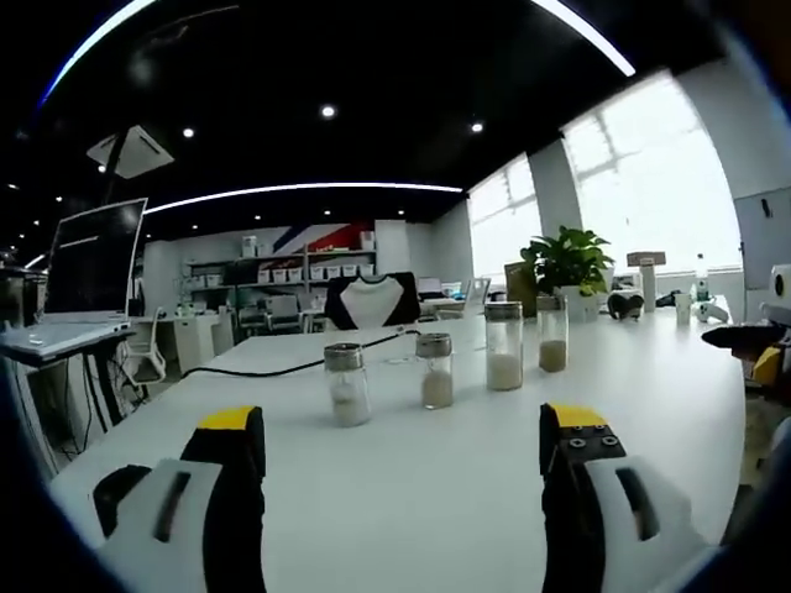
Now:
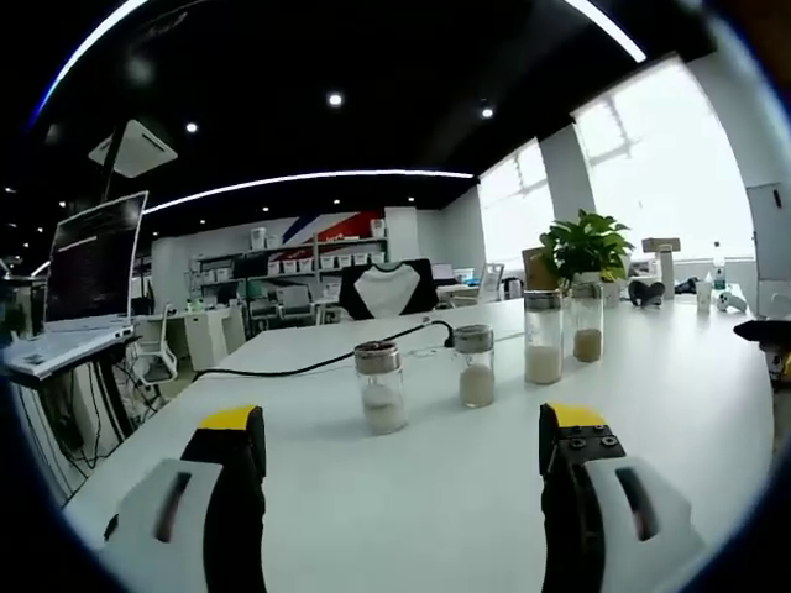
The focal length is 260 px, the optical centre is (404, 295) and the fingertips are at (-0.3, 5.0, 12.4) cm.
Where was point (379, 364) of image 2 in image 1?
[344, 363]
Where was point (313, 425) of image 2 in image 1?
[288, 417]
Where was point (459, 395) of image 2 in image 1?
[421, 398]
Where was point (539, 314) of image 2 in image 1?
[500, 324]
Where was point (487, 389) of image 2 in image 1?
[446, 392]
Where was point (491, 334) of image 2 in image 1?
[449, 340]
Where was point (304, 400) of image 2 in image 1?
[283, 398]
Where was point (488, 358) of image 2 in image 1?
[448, 364]
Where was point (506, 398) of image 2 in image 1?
[466, 401]
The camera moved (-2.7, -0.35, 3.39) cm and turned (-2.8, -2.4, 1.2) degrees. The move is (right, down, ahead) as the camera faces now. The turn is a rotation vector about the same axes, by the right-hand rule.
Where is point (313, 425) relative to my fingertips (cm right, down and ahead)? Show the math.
Match in image 1: (288, 417)
Lens distortion: too large to triangulate
Depth by eye ≈ 24.9 cm
Right of the camera ≈ -10.1 cm
Down from the camera ≈ 14.4 cm
From the fingertips = (right, down, depth) - fingertips = (-10.1, 14.4, 24.9) - (-0.3, 5.0, 12.4) = (-9.8, 9.4, 12.5) cm
Would closing now pinch that exact spot? no
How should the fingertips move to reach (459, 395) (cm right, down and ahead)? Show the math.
Match in image 1: (421, 398)
Lens distortion: too large to triangulate
Depth by eye ≈ 28.1 cm
Right of the camera ≈ 6.3 cm
Down from the camera ≈ 11.7 cm
From the fingertips = (right, down, depth) - fingertips = (6.3, 11.7, 28.1) - (-0.3, 5.0, 12.4) = (6.6, 6.7, 15.7) cm
Would closing now pinch that exact spot? no
